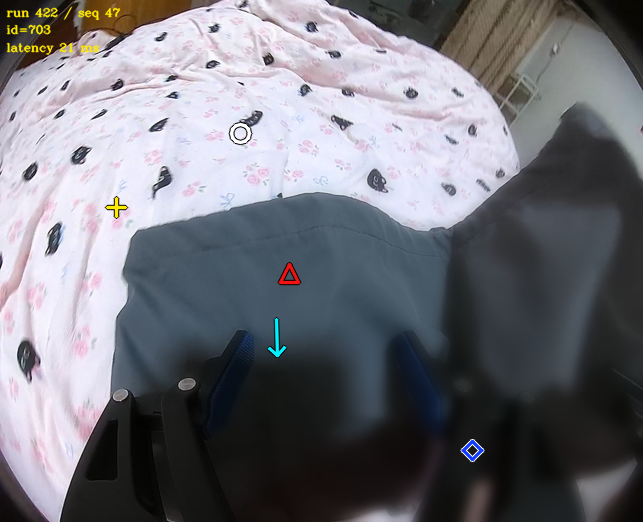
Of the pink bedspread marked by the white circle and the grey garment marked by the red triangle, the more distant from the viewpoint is the pink bedspread.
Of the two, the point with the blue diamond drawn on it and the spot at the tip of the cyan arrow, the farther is the spot at the tip of the cyan arrow.
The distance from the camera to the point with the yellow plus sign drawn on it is 15.3 cm.
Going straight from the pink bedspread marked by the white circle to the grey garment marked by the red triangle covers 21.5 cm.
